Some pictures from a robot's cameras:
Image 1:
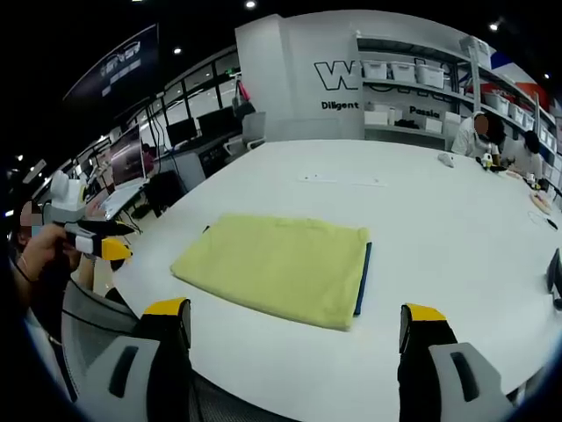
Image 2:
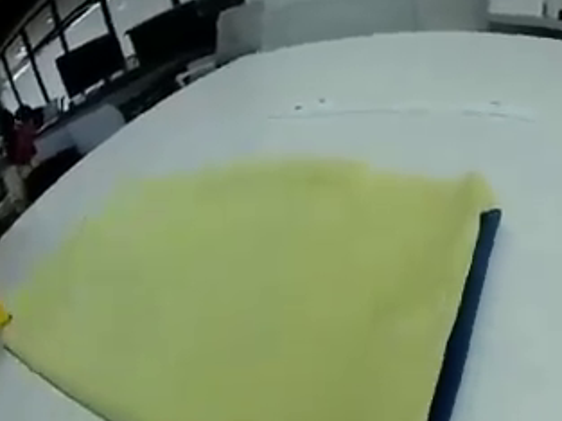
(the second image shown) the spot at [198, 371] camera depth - 162 mm
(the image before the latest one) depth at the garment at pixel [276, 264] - 319 mm
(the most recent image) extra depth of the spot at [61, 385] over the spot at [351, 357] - 41 mm
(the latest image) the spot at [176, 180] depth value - 359 mm
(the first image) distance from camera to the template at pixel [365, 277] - 268 mm
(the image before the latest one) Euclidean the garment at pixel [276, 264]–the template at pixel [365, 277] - 151 mm
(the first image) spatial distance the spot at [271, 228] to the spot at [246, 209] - 127 mm
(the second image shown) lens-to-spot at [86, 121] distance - 2090 mm
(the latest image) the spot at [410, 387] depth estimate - 121 mm
